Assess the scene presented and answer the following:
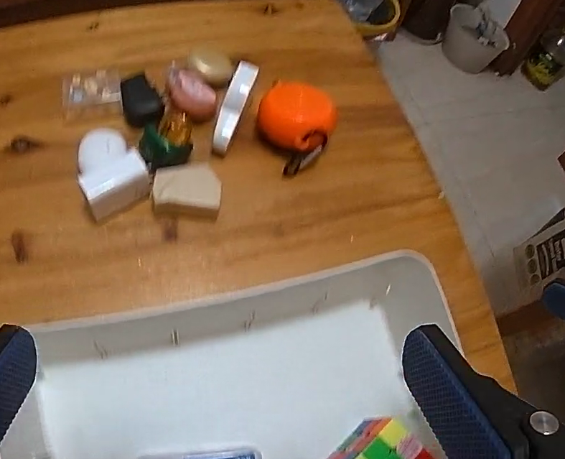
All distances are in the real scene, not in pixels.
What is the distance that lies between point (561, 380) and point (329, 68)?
3.887ft

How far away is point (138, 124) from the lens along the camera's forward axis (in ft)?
1.308

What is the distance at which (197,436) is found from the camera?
0.993ft

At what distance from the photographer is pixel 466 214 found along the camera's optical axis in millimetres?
1272

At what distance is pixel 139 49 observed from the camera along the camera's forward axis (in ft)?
1.483

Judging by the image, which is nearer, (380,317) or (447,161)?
(380,317)

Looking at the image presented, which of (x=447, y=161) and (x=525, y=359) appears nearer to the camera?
(x=525, y=359)

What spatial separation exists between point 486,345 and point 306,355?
0.184 metres

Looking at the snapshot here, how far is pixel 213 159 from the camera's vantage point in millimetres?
409

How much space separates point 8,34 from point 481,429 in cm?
58.2

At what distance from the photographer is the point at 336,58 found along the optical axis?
50.7 centimetres

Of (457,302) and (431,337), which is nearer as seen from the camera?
(431,337)

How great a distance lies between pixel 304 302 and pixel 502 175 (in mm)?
1306

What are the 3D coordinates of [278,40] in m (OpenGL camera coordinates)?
(0.000, 0.227, -0.500)

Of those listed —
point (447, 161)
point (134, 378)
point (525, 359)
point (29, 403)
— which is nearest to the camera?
point (29, 403)

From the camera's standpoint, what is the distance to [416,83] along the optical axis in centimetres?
146.8

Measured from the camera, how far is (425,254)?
0.415 metres

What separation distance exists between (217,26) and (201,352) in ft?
1.237

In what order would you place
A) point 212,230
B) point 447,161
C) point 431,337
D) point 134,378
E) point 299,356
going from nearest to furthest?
point 431,337 → point 134,378 → point 299,356 → point 212,230 → point 447,161

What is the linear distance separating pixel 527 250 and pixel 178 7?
1173mm

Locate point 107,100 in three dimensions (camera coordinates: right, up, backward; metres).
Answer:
(-0.165, 0.123, -0.383)

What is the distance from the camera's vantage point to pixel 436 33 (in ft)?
5.077

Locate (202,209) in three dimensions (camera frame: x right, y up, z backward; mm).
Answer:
(-67, 17, -368)
